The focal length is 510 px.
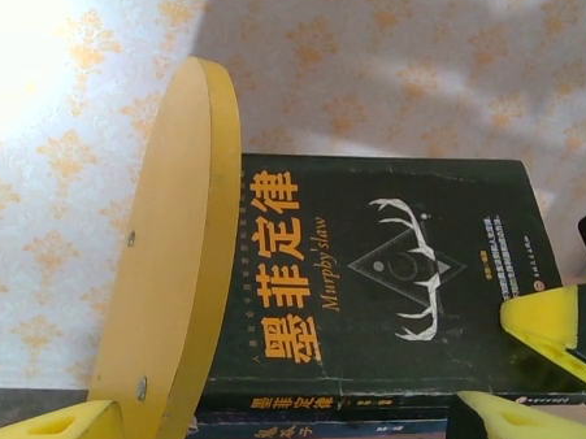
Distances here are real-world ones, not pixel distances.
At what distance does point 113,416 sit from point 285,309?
0.563 ft

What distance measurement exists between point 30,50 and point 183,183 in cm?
34.5

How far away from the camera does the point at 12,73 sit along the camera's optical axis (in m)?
0.47

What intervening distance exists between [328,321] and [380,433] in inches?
2.46

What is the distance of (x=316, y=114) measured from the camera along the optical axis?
0.59m

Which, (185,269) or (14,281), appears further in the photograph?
(14,281)

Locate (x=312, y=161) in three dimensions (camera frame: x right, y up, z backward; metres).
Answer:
(0.012, 0.035, -0.314)

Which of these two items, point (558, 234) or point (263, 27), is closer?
point (263, 27)

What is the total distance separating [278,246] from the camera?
0.28 metres

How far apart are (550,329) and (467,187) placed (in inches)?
4.05

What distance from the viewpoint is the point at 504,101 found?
65.5cm

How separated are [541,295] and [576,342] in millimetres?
29

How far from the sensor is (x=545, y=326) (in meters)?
0.26

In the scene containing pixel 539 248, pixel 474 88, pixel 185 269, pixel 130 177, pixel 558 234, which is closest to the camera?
pixel 185 269

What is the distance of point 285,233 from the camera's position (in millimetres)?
282

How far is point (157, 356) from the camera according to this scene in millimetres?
212

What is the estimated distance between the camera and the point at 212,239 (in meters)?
0.18

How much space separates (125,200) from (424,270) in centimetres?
39.1

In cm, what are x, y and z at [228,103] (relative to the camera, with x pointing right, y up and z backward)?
(-2.7, 4.7, -20.9)

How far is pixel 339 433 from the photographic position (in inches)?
9.74

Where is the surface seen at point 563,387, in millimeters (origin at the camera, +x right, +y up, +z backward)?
(145, -90, -272)

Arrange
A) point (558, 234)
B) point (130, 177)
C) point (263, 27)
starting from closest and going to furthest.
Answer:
point (263, 27) → point (130, 177) → point (558, 234)

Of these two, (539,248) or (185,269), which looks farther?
(539,248)
